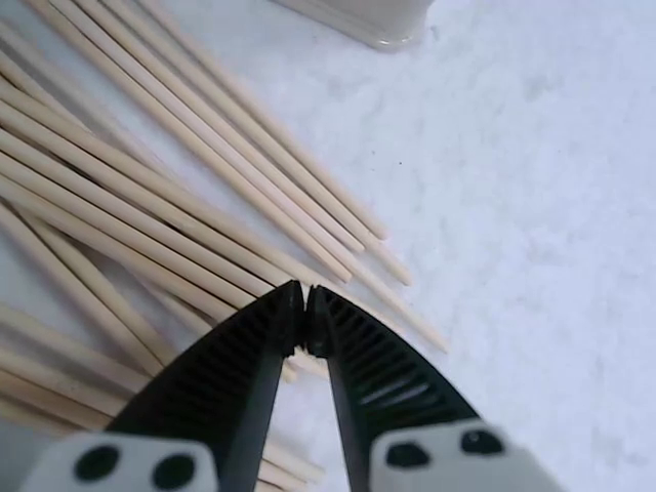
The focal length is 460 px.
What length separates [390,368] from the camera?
0.099m

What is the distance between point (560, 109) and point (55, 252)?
228mm

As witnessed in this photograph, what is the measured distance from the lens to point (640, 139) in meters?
0.242

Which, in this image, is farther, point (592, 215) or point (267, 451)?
point (592, 215)

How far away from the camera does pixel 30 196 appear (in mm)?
146

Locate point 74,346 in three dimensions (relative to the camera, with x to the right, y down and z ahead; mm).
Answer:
(-81, 31, 141)

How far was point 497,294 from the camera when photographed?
191 mm

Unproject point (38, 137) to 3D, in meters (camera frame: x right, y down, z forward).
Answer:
(-0.097, -0.035, 0.150)

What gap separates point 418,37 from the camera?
0.211 meters

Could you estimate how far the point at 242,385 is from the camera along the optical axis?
0.304ft

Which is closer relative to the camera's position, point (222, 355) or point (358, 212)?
point (222, 355)

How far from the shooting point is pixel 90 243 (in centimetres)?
14.8

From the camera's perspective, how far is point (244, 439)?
0.085 metres

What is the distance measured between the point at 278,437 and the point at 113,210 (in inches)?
3.63

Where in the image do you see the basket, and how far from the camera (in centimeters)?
(369,15), 18.0 centimeters

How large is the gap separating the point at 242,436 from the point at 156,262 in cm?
8.5

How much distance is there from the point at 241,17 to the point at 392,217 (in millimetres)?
103
